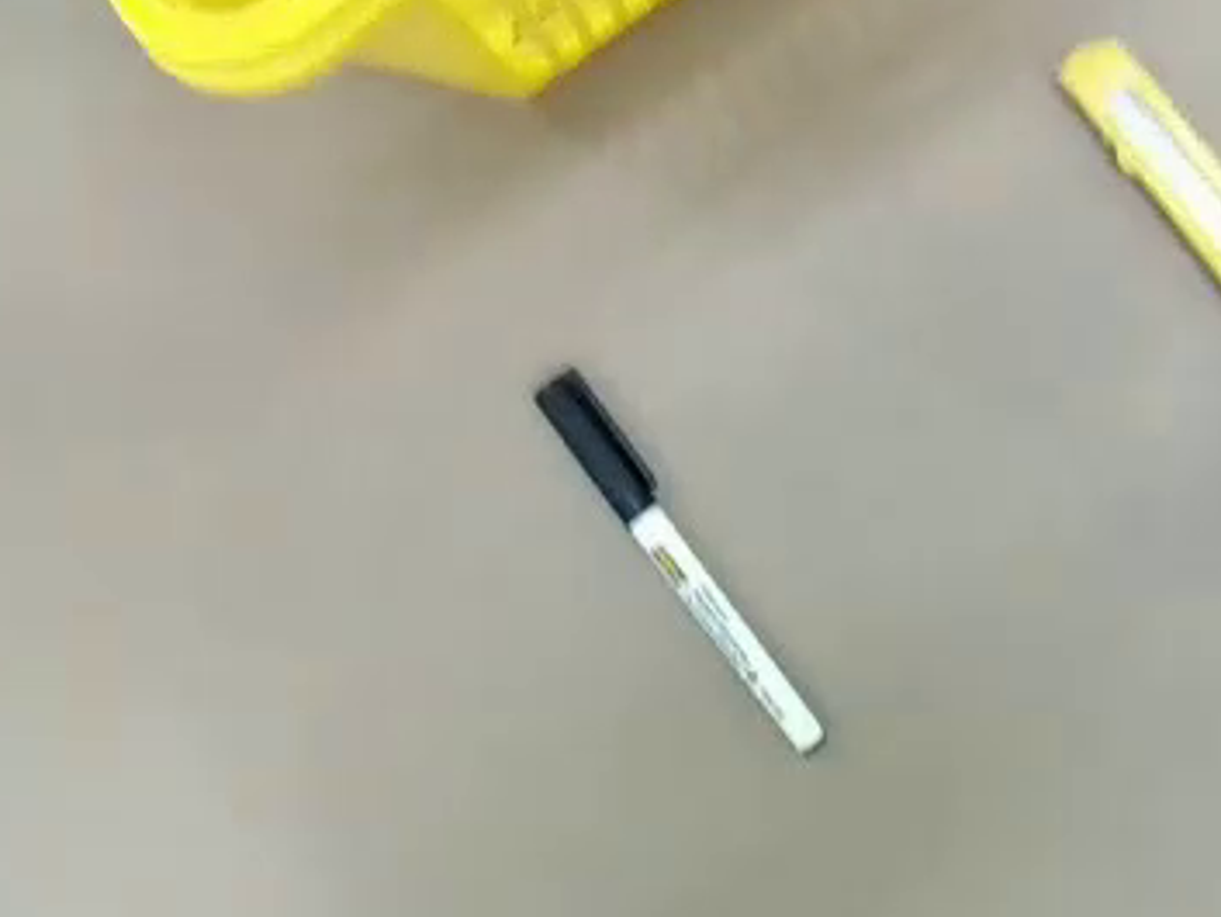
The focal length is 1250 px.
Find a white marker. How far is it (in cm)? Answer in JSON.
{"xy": [676, 562], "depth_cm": 37.6}
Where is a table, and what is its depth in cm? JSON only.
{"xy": [95, 811], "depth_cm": 40.3}
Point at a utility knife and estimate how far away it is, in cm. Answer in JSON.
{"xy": [1219, 243], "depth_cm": 35.7}
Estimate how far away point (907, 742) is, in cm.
39.0
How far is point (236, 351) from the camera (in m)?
0.38
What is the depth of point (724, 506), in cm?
38.0
